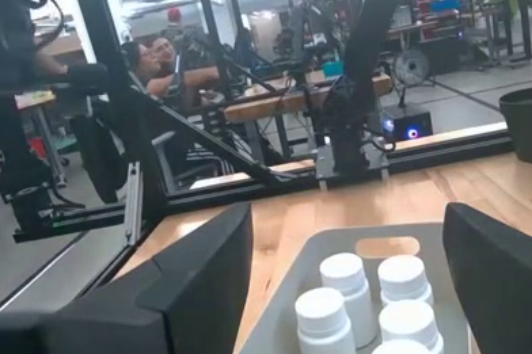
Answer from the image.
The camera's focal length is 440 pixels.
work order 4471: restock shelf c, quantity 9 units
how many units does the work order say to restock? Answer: 9 units
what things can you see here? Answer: there are some white capped bottles in a grey tray, dark gripper fingers, a table, and a workshop with people and equipment behind.
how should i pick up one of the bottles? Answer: grip it gently around the sides and lift it straight up so you don't knock the ones next to it.
Approach-axis distance from fingertips to the bottles near (364, 315), please. Answer: Something like 199 millimeters.
Report the horizontal and vertical correction that brings the gripper in line with the bottles near (364, 315). Answer: 31 millimeters to the right and 197 millimeters down.
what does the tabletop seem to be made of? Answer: light-coloured wood
